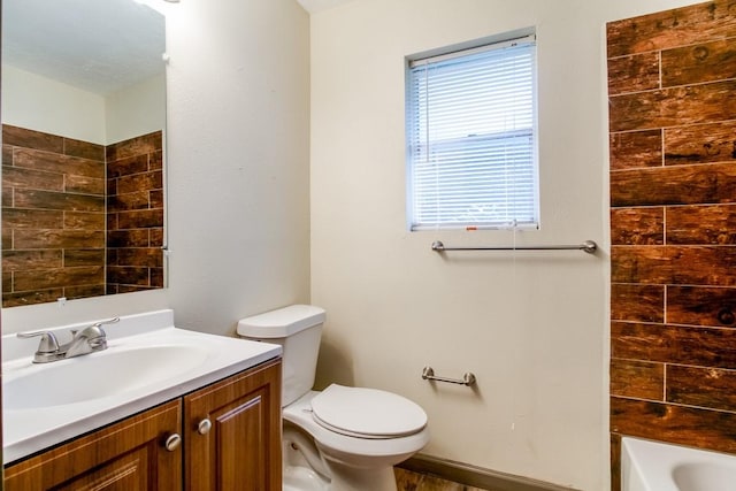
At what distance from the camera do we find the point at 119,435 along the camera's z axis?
75 cm

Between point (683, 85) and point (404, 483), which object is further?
point (404, 483)

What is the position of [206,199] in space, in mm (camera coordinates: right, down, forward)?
(-607, -173, 1484)

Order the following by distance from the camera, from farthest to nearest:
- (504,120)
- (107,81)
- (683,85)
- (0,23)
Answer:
(504,120) > (683,85) > (107,81) > (0,23)

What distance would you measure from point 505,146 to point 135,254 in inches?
59.8

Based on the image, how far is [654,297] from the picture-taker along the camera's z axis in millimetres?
1476

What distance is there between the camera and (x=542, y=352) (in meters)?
1.65

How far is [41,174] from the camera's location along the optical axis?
1042 millimetres

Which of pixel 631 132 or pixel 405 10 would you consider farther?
pixel 405 10

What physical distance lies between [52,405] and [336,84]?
1.75m

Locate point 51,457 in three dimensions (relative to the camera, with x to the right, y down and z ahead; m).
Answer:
(-0.53, 0.36, 0.66)

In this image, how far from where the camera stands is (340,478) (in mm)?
1486

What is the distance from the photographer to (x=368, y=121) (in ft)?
6.45

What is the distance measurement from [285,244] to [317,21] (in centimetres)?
121

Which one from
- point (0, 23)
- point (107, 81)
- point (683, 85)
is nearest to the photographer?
point (0, 23)

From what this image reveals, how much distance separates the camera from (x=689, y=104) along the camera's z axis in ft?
4.65

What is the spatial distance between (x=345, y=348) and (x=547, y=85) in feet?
5.02

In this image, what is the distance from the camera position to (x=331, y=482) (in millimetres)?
1524

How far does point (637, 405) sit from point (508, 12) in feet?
5.47

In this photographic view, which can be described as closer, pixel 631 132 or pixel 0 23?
pixel 0 23

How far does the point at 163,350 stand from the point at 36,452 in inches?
19.8

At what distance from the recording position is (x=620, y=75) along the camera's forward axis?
1512 mm

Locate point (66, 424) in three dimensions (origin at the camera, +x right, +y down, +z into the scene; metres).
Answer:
(-0.52, 0.31, 0.69)
